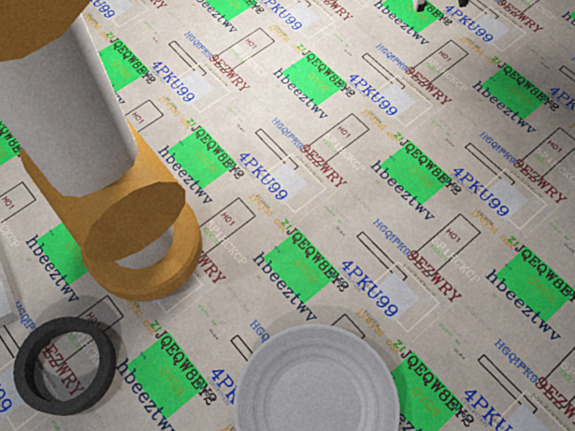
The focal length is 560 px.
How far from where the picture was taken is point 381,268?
2.095ft

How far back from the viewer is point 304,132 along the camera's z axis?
2.343 ft

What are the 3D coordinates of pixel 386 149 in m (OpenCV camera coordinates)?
(0.125, -0.084, 0.705)

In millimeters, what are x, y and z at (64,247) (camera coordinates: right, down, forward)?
(-261, 37, 646)

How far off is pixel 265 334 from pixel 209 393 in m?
0.084

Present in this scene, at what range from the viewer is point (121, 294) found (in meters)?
0.600

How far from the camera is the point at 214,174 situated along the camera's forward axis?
688mm

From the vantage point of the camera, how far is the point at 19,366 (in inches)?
22.25

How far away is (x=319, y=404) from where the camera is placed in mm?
572

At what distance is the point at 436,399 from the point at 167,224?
33.0cm

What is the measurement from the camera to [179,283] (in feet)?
2.020

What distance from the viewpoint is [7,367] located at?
58.8cm

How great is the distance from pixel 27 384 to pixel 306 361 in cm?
28.5

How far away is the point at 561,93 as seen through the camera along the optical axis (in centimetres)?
74.3

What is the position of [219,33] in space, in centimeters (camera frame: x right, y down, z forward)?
(-9.6, -25.5, 78.1)

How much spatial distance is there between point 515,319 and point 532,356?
0.042 metres
